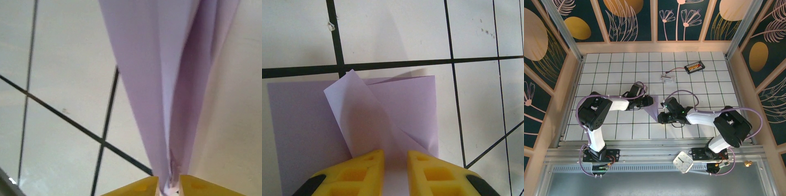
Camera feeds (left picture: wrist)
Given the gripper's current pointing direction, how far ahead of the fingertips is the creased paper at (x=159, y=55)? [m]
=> 0.045 m.
